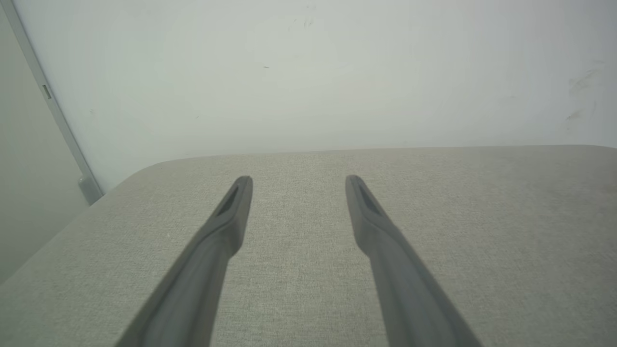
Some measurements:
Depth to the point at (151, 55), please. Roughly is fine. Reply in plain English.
Estimated at 59 centimetres.
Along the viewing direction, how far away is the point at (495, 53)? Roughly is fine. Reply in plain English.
Looks like 57 centimetres.
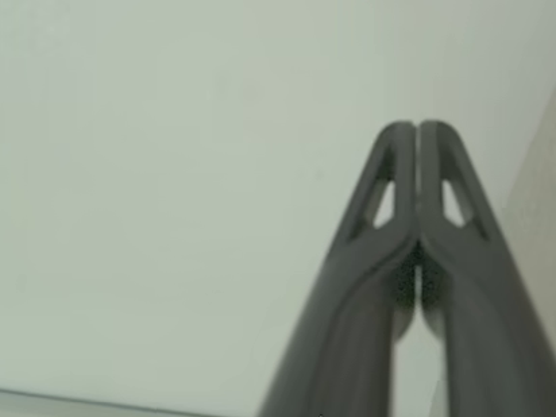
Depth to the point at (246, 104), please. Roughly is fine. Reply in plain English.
Estimated at 66 centimetres.
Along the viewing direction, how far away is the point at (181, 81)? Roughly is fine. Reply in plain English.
Looks like 66 centimetres.
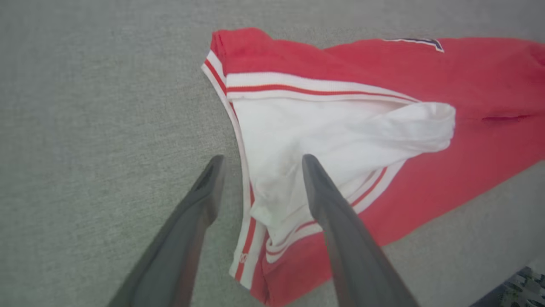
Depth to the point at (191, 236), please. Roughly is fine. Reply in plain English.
Estimated at 7 centimetres.
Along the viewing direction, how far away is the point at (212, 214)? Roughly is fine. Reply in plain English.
Looks like 9 centimetres.
